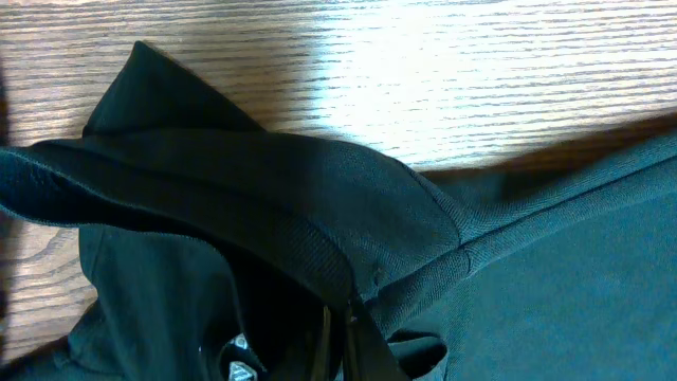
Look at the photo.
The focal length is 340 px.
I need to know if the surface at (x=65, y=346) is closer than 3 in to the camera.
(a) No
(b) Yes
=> a
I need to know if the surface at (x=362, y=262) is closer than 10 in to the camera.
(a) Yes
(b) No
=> a
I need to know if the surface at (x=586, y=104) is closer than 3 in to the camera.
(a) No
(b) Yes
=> a
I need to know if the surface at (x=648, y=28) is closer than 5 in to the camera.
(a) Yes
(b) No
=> b
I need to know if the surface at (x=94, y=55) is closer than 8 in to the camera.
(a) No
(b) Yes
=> b
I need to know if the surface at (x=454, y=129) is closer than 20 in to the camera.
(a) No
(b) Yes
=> b
